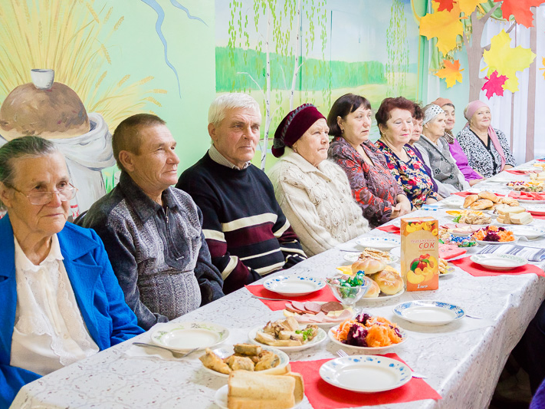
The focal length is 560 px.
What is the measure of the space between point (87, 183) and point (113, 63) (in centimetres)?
59

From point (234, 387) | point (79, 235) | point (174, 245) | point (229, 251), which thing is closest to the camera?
point (234, 387)

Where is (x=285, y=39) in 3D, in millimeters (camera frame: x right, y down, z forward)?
(95, -1207, 4088)

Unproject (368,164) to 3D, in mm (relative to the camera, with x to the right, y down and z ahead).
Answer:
(686, -286, 4005)

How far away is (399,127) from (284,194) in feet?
5.89

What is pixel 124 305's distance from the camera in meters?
1.82

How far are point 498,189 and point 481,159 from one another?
8.28 ft

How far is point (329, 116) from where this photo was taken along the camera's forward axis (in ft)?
13.3

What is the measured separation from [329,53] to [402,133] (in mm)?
942

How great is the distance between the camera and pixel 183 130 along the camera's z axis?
10.3 feet

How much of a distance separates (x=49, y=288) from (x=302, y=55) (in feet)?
10.4

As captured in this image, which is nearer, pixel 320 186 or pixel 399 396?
pixel 399 396

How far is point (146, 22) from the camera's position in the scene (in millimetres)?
2808

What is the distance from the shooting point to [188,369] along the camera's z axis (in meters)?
1.26

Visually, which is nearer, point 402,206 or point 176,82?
point 176,82

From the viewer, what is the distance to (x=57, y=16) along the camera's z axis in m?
2.38

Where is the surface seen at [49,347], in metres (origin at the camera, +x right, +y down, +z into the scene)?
(-0.63, 0.40, 1.58)

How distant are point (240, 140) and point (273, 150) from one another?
750 mm

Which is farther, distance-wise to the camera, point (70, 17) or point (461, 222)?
point (461, 222)

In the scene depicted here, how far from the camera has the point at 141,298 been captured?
211 cm

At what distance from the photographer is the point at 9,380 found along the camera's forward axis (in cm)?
152

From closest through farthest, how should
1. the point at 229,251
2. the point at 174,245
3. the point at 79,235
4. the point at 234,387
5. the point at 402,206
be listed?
the point at 234,387
the point at 79,235
the point at 174,245
the point at 229,251
the point at 402,206

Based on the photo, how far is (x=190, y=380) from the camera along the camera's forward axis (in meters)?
1.20
